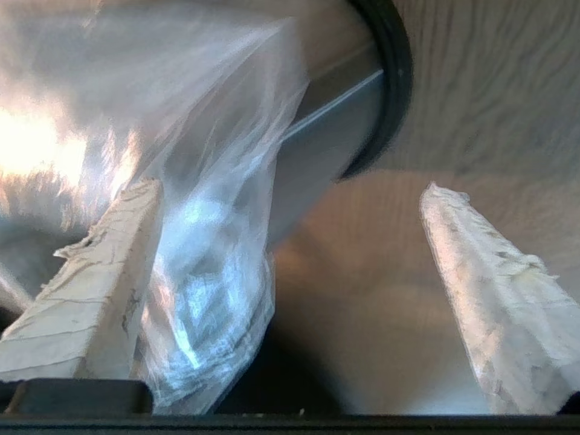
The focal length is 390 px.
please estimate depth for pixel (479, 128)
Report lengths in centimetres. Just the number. 36.8
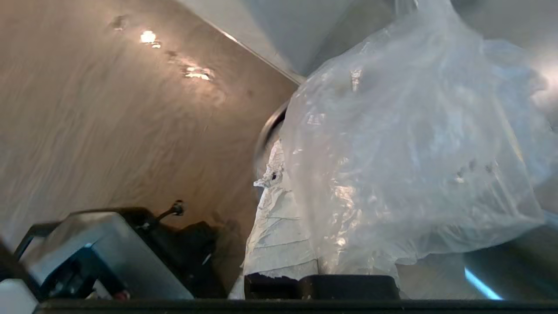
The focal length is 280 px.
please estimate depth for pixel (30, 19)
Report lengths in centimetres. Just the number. 100.3
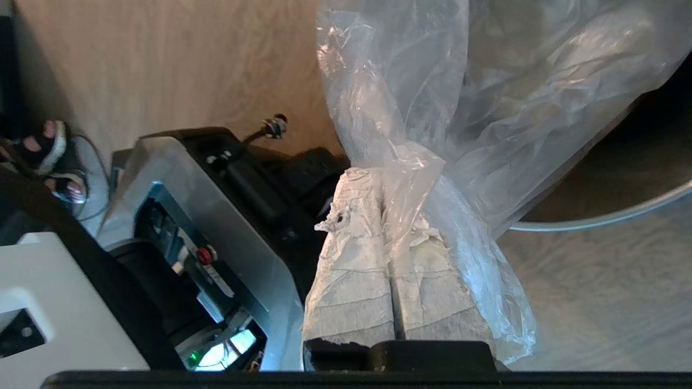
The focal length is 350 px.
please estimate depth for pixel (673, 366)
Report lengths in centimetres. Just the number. 42.7
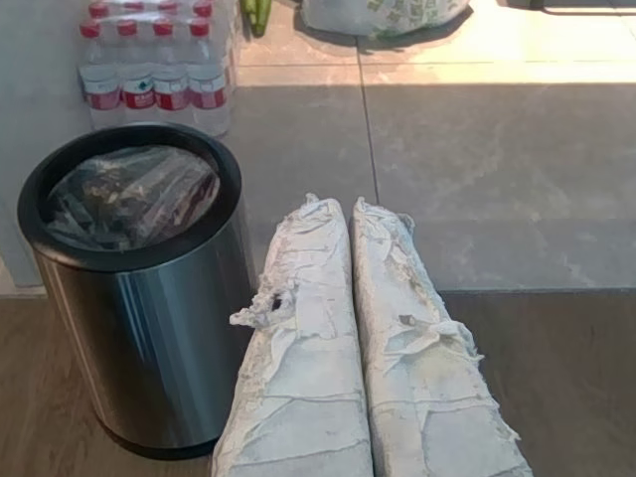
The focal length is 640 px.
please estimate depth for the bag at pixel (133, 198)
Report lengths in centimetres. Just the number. 63.8
